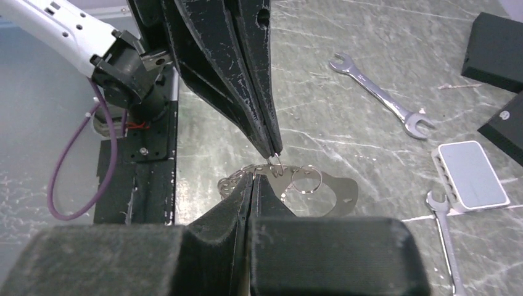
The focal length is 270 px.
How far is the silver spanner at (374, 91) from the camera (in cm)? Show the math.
True span ≈ 19.4 cm
Edge pixels: (333, 59), (416, 124)
Span in the image = √((416 − 333)² + (124 − 59)²) = 105 px
Depth = focal length × true span / span in the image = 270 × 19.4 / 105 = 49.9 cm
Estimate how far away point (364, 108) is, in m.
0.477
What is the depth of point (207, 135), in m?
0.459
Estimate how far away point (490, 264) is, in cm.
36.6
